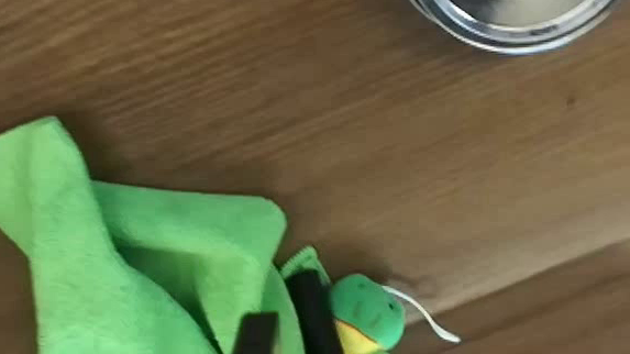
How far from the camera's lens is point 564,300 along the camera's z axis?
16.38 inches

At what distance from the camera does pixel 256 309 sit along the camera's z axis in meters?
0.378

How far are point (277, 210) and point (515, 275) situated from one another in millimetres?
131

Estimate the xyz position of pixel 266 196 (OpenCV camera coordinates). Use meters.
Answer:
(-0.023, 0.010, 0.389)

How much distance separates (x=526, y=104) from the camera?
382mm

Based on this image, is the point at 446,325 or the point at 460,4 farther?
the point at 446,325

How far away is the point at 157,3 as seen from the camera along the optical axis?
0.354 meters

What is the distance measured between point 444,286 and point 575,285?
7.0 centimetres

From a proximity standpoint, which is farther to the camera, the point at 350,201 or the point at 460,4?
the point at 350,201

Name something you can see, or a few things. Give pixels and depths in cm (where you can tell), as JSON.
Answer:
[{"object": "crumpled green cloth", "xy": [134, 291], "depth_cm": 35.9}, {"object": "black band", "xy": [313, 317]}, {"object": "toy", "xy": [367, 311], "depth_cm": 39.0}]

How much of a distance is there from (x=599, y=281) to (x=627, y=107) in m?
0.094

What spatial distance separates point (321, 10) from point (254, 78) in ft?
0.139

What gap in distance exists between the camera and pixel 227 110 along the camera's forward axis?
37.3 centimetres

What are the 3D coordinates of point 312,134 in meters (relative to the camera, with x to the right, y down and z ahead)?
(-0.001, -0.019, 0.380)

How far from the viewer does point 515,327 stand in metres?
0.419

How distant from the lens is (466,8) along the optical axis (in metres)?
0.345

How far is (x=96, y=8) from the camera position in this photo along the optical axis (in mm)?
353

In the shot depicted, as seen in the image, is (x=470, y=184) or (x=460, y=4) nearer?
(x=460, y=4)
